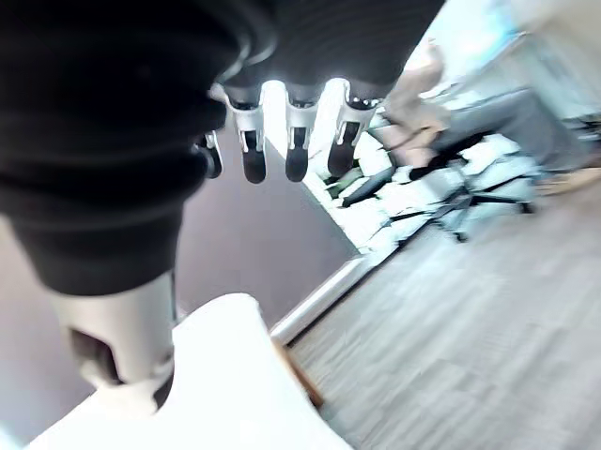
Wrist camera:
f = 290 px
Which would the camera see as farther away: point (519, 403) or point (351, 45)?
point (519, 403)
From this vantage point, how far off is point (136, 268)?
8.0 centimetres
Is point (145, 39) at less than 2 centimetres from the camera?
no
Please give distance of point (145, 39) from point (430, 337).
123.2 centimetres
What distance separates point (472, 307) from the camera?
108.9 centimetres
